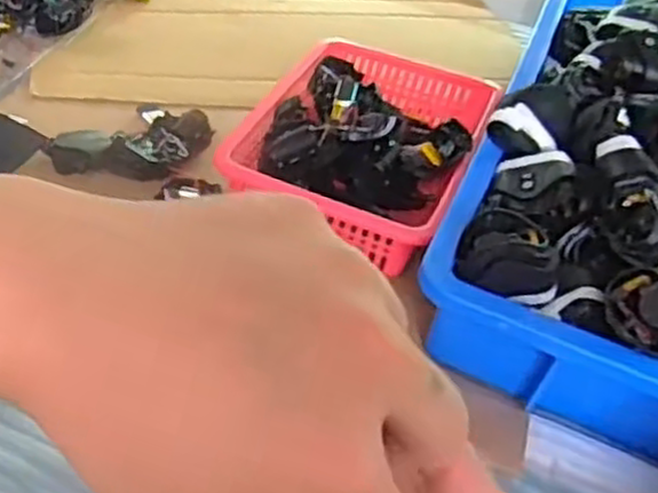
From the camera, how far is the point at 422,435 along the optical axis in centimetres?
21.4

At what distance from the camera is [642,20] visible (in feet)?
2.503

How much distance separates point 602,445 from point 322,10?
1.976 ft

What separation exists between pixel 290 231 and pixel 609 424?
368mm

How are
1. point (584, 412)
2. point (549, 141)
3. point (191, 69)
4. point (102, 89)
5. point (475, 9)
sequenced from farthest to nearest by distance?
1. point (475, 9)
2. point (191, 69)
3. point (102, 89)
4. point (549, 141)
5. point (584, 412)

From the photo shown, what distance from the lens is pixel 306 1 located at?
96.3cm

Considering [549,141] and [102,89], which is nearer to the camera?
[549,141]

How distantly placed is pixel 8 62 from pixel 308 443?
650mm

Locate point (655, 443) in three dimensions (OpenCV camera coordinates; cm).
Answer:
(17.0, 10.7, 51.2)

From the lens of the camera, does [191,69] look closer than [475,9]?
Yes

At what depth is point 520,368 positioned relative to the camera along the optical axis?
1.730 ft

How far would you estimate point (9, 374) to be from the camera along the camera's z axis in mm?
176

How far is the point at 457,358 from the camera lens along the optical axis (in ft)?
1.807

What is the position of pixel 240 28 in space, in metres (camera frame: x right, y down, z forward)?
(-0.103, -0.252, 0.894)

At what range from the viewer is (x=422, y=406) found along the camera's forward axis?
212mm

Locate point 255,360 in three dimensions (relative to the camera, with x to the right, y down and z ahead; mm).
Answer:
(-18, 26, 187)

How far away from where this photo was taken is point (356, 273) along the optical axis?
21.3 centimetres

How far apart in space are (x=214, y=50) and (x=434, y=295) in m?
0.450

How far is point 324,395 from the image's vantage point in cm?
18.9

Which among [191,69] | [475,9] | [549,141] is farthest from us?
[475,9]

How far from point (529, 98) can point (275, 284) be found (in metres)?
0.464

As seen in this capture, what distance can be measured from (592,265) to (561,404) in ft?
0.287
